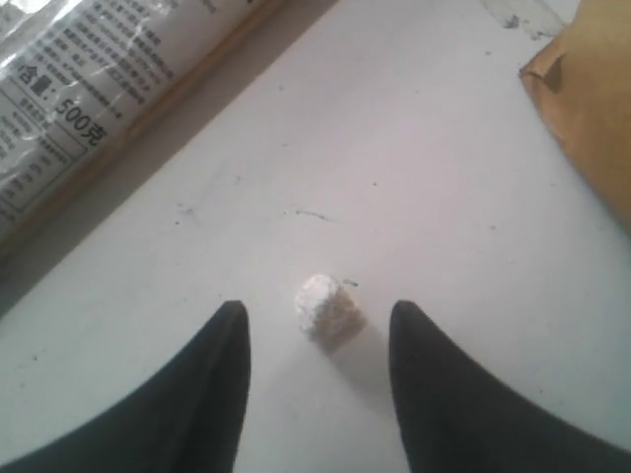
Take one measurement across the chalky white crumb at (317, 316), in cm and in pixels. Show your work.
Physical span ≈ 1.8 cm
Edges: (301, 329), (347, 294)
Apparent span = √((347 − 301)² + (329 − 294)²) = 58 px
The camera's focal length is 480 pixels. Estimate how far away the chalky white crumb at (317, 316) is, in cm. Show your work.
Depth = focal length × physical span ÷ apparent span = 480 × 1.8 ÷ 58 = 14.9 cm
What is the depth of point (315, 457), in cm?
14.1
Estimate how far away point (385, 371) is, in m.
0.147
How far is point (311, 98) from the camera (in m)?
0.180
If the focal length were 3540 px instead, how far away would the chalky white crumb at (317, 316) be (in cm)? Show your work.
Depth = focal length × physical span ÷ apparent span = 3540 × 1.8 ÷ 58 = 109.9 cm
